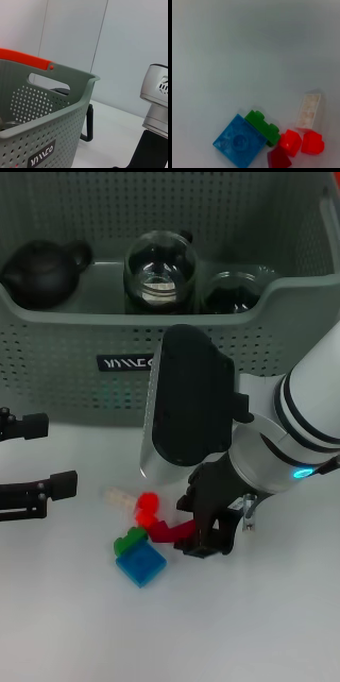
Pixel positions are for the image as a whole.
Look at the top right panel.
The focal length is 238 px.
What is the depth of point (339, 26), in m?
0.248
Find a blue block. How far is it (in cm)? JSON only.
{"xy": [240, 145], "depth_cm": 18.9}
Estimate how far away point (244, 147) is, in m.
0.188
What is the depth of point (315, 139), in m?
0.192
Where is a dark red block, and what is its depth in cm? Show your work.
Pixel: (278, 160)
Endpoints: (267, 156), (287, 156)
Size in pixels = 287 - 267 = 20 px
True size: about 1.6 cm
Depth = focal length * true size / size in pixels = 238 * 1.6 / 20 = 19.0 cm
